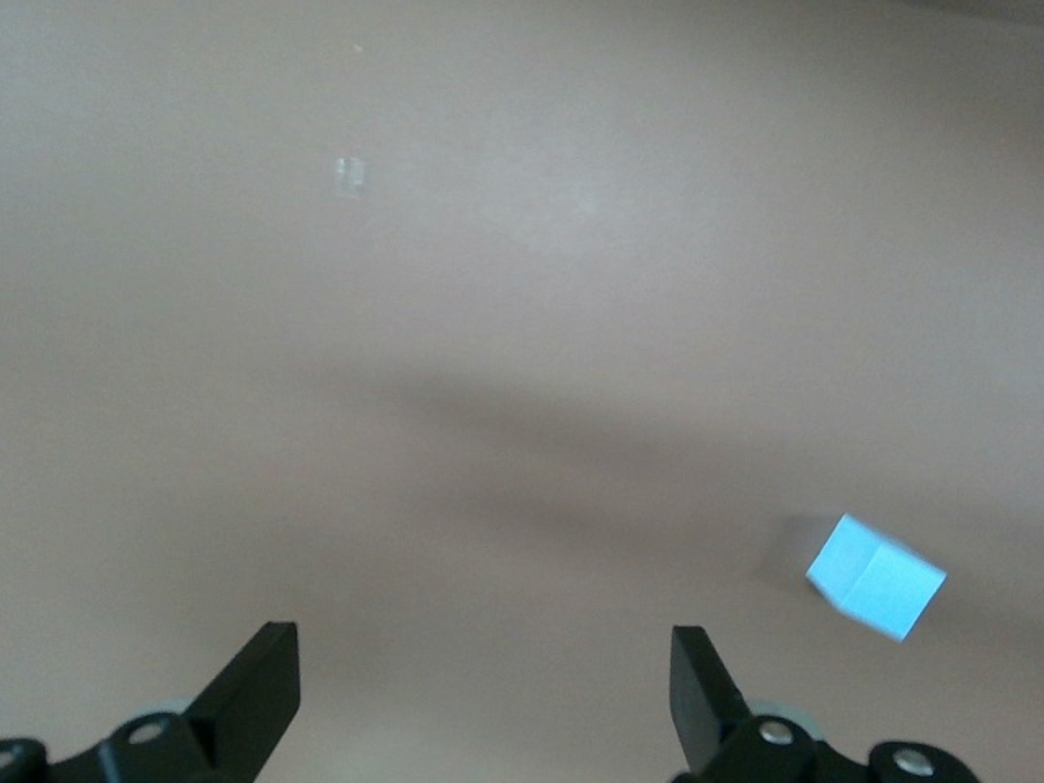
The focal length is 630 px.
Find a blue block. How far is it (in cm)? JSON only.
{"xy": [875, 579], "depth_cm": 47.6}
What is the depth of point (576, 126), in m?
0.474
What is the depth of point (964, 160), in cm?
47.0
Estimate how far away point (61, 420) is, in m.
0.530
